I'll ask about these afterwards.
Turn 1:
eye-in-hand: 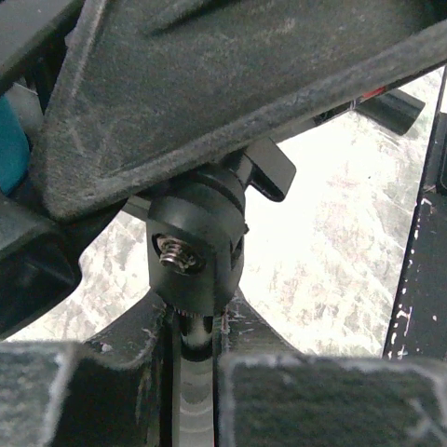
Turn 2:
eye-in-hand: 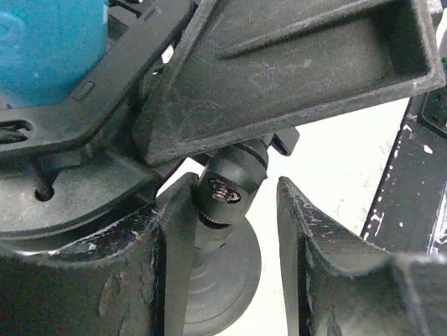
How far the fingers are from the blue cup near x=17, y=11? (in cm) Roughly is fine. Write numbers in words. ten centimetres
